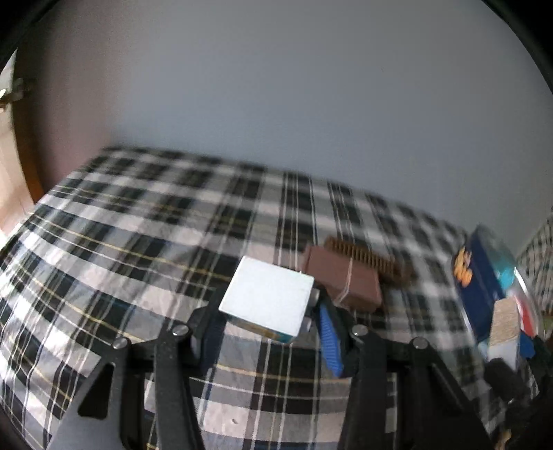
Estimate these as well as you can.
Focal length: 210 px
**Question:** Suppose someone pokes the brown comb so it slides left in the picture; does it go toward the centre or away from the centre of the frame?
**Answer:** Toward the centre

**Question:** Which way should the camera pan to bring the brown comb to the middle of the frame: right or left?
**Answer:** Right

